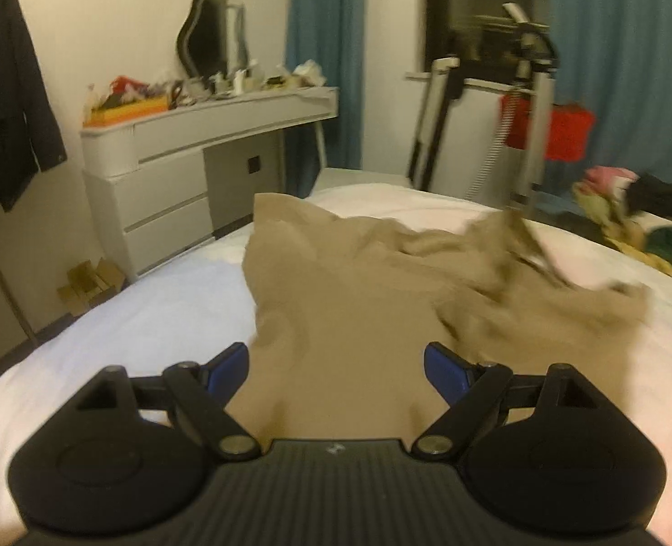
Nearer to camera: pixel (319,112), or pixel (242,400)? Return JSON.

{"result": "pixel (242,400)"}

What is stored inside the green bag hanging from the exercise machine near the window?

The bag-like item hanging by the machine is red rather than green, and its contents cannot be seen.

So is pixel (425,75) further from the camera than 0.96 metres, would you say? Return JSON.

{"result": true}

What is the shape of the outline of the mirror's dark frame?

Curved and wavy

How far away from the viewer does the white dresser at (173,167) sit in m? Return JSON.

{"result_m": 1.01}

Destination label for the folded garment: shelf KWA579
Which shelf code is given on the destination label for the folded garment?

The destination label gives the shelf code KWA579.

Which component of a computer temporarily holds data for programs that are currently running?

Random-access memory (RAM)

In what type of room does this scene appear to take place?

A bedroom

